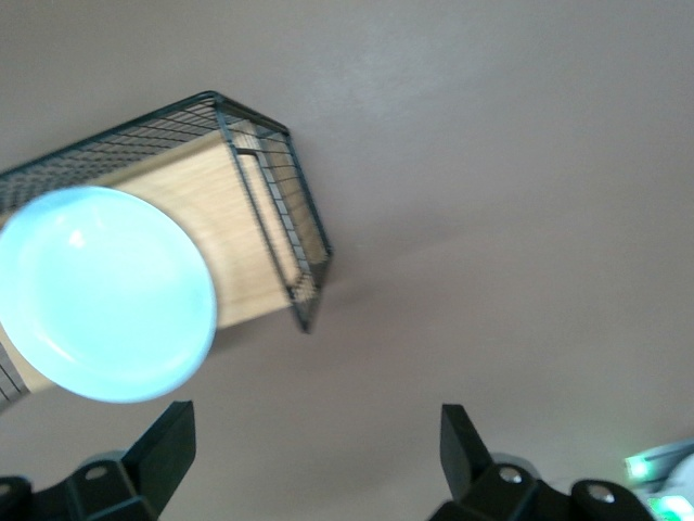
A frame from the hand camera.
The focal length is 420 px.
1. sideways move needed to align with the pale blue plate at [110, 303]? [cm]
19.5 cm to the left
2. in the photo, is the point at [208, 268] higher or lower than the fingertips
higher
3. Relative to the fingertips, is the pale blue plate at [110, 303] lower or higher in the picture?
higher
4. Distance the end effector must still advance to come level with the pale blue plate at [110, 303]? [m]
0.200 m
